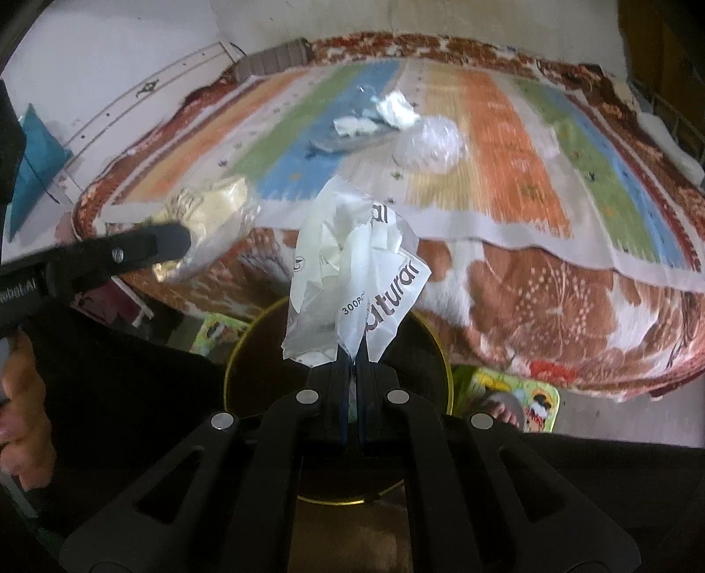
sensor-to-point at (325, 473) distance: 0.21 m
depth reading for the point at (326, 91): 0.61 m
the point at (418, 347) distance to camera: 0.28 m
